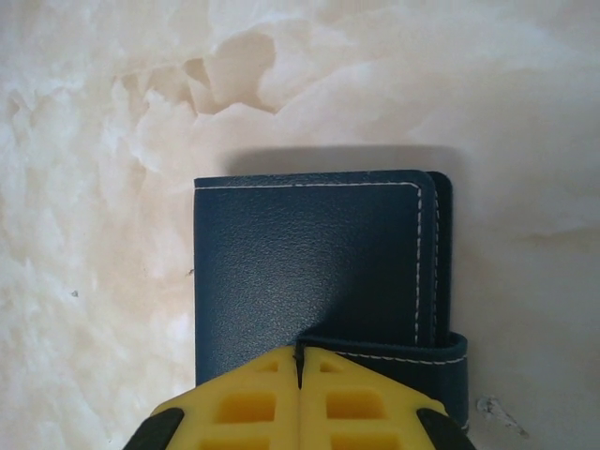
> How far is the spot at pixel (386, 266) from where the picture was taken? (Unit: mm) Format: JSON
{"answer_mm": 90}
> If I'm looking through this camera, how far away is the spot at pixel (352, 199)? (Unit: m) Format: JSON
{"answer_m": 0.092}
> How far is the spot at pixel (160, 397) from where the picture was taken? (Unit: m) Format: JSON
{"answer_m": 0.149}
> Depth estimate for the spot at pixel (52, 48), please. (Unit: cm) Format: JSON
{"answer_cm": 17.8}
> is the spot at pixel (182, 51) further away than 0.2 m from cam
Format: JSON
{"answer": false}
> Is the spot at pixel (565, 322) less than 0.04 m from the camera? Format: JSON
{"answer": false}
